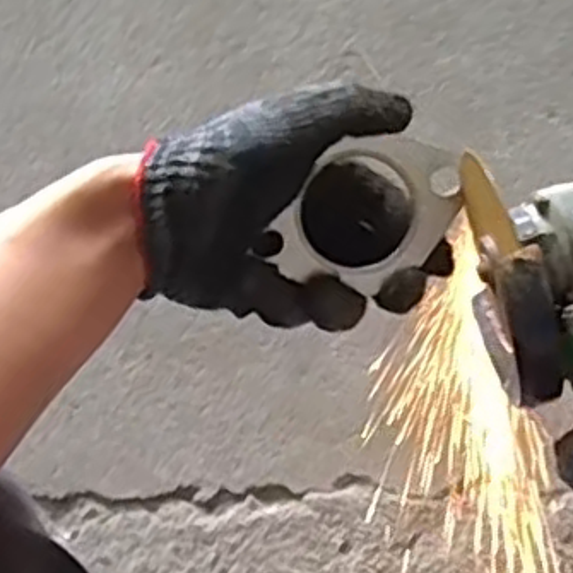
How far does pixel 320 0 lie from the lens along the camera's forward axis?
2.858 feet

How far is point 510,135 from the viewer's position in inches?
32.19

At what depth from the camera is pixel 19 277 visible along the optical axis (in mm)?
366

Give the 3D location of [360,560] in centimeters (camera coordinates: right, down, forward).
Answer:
(5.6, 20.3, 73.4)

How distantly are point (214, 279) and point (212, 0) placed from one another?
1.753 feet

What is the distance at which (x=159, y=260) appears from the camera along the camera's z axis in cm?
41.8

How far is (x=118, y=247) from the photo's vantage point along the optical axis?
15.85 inches

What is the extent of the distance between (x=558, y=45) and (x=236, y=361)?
0.396 m

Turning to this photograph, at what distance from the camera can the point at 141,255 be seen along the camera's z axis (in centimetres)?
41.4

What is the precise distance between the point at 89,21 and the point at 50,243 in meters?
0.582

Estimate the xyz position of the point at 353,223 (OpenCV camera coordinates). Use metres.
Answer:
(0.034, -0.032, 0.486)

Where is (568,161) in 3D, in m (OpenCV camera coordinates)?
(0.241, -0.107, 0.804)

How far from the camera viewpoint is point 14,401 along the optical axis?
0.355 meters

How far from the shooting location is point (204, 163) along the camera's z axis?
1.329ft

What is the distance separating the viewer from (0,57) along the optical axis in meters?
0.897

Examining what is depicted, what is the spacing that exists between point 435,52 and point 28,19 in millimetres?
382
